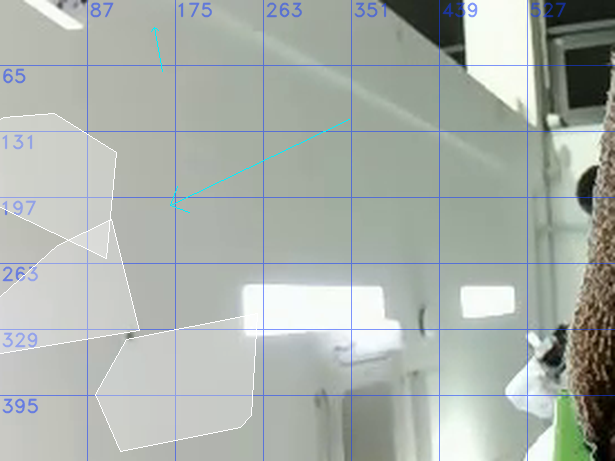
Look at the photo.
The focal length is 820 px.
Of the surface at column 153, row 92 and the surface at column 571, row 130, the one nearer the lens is the surface at column 153, row 92.
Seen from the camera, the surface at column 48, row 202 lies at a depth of seven feet.
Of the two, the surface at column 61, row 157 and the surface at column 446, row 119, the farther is the surface at column 446, row 119.
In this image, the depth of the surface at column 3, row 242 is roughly six feet.
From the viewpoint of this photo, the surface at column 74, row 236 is seven feet away.
